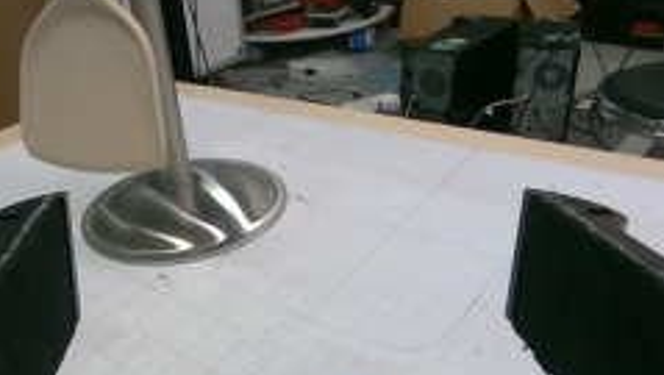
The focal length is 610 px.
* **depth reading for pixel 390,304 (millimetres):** 324
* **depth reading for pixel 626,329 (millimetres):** 81
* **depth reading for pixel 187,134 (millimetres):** 547
